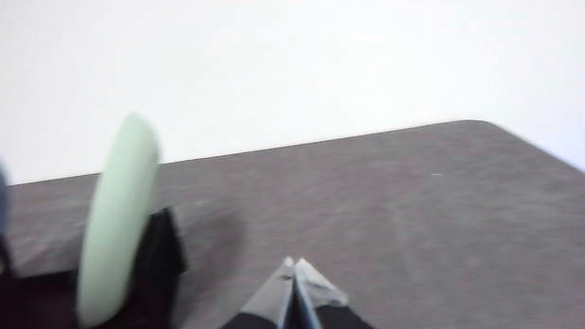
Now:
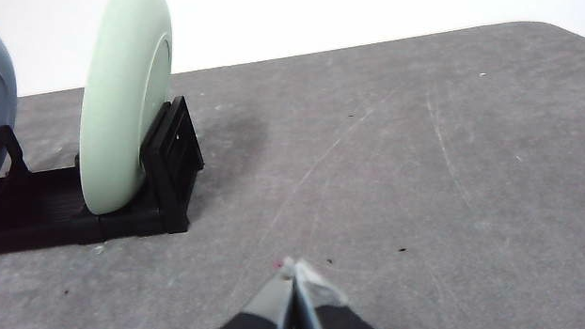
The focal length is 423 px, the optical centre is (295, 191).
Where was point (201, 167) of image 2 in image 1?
[185, 270]
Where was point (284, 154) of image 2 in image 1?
[262, 255]
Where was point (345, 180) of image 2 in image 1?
hidden
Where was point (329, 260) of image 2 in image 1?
out of view
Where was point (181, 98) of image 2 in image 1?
[169, 208]
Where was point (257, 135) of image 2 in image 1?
[236, 234]
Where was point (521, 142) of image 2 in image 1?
[471, 247]
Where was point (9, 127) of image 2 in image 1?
[2, 236]
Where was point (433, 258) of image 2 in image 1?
out of view
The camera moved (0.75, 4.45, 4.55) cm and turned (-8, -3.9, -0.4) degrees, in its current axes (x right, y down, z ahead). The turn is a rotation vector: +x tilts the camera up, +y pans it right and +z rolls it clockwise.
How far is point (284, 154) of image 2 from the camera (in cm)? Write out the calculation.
Match in image 1: (262, 255)
Lens distortion: small
Corrected for the turn = (262, 255) rotated by (8, 3.9, 0.4) degrees = (291, 195)
Disparity in y = 195 - 154 = 41 px
Pixels from centre = 195 - 191 = 4 px
Depth = (focal length * move down - pixels from centre * move ahead) / disparity = (423 * 4.45 - 4 * 4.55) / 41 = (1882.35 - 18.2) / 41 = 1864.15 / 41 = 45.5 cm
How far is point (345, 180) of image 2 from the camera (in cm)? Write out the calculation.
Match in image 1: hidden, so can't triangulate
Estimated depth ≈ 39.1 cm
